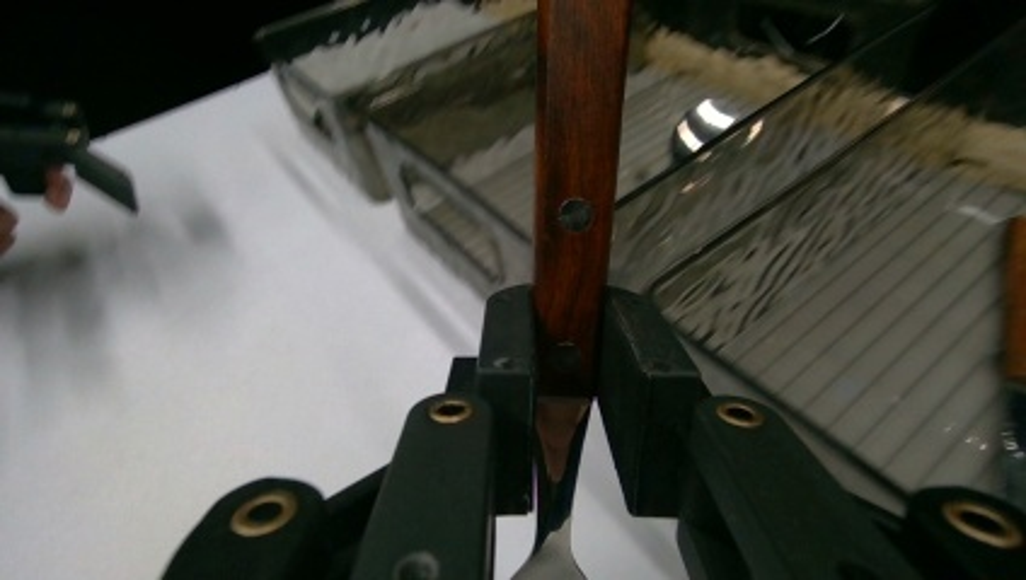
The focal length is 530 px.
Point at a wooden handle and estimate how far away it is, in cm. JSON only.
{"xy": [581, 25], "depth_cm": 7.4}
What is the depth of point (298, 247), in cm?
32.4
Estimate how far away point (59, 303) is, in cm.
32.4
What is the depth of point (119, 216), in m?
0.385
